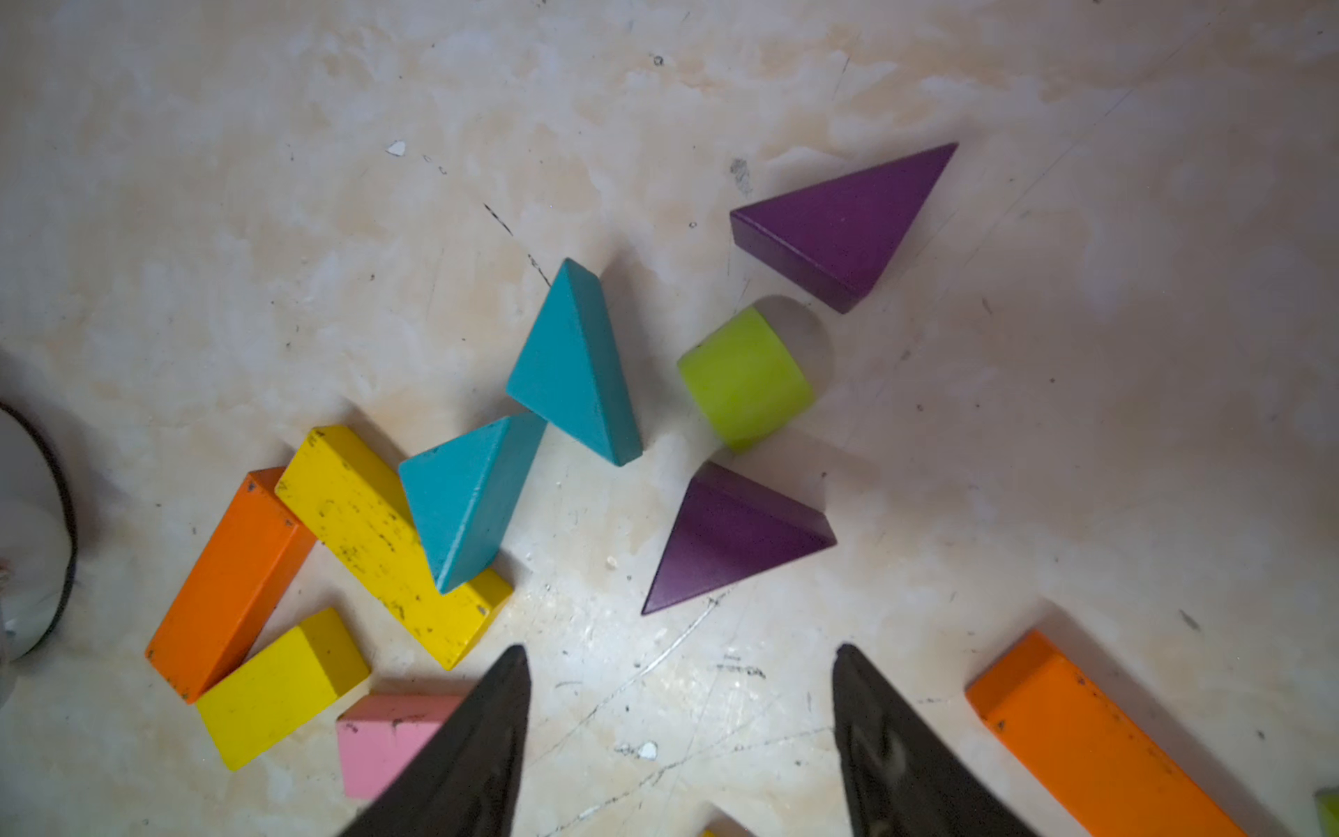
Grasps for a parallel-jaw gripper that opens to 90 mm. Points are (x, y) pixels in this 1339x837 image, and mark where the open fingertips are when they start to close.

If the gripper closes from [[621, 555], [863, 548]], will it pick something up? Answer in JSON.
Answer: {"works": true}

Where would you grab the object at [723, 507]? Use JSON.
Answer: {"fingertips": [[603, 569], [873, 496]]}

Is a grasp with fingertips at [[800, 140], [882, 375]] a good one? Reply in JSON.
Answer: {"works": true}

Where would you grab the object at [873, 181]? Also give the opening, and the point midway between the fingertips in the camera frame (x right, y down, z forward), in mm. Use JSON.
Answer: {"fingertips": [[821, 169], [863, 346]], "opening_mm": 51, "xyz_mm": [52, -44, 142]}

